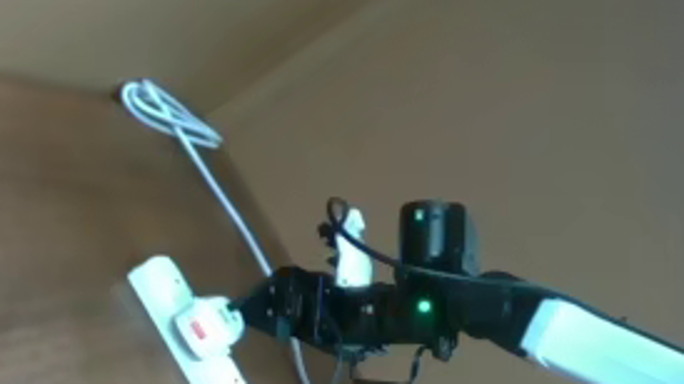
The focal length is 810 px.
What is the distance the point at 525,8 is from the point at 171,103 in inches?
17.84

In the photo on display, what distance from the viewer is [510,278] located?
671mm

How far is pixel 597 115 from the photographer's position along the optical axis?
3.323 feet

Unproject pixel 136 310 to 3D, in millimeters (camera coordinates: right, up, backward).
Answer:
(-177, -104, -707)

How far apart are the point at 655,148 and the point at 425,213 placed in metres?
0.43

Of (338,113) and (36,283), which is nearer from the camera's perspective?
(36,283)

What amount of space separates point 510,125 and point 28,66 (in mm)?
567

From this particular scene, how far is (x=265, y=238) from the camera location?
1.08 meters

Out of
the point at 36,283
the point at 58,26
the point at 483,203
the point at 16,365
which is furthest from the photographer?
the point at 483,203

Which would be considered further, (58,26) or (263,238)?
(263,238)

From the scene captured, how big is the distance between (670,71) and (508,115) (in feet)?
0.67

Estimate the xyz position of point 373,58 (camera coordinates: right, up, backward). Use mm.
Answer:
(43, 171, -1083)

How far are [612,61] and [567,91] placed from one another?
6.5 cm

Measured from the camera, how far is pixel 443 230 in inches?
28.02

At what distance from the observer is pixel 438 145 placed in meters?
1.06

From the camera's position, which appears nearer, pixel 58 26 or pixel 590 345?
pixel 590 345

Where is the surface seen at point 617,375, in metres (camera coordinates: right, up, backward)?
(0.215, -0.142, -0.604)

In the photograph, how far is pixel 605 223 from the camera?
101.0 centimetres

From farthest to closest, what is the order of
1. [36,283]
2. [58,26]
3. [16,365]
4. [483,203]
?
1. [483,203]
2. [58,26]
3. [36,283]
4. [16,365]

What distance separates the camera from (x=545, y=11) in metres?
1.03

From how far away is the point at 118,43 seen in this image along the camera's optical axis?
83.4 centimetres

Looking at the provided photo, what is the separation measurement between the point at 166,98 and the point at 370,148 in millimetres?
269

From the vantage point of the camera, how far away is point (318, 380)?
3.134ft
